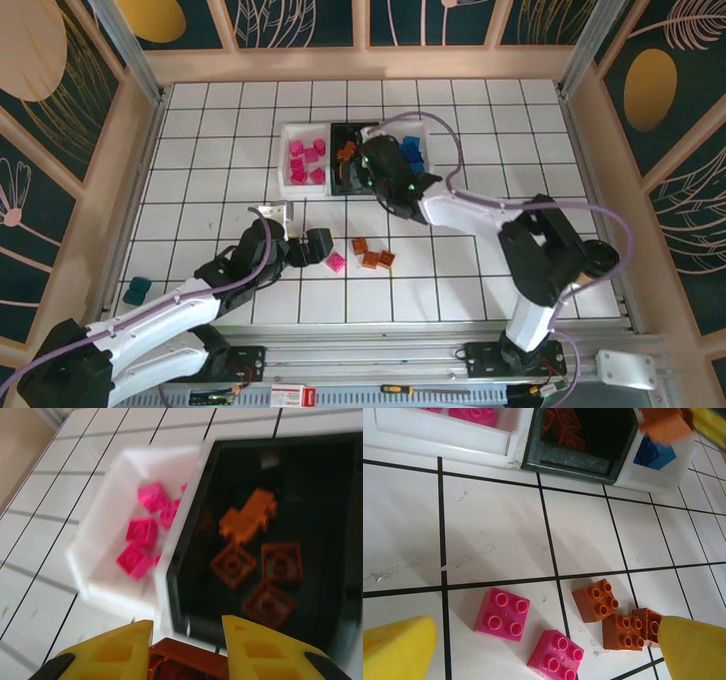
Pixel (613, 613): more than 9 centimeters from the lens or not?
yep
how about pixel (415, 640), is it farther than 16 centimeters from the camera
nope
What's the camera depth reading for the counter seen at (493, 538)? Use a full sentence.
Measured from the camera, the counter seen at (493, 538) is 19.7 centimeters away.
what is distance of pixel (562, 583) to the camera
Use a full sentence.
In camera coordinates, pixel (562, 583) has a depth of 21.5 centimeters.
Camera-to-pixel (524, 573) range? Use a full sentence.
The z-distance from the camera to pixel (524, 573) is 20.0 centimeters.
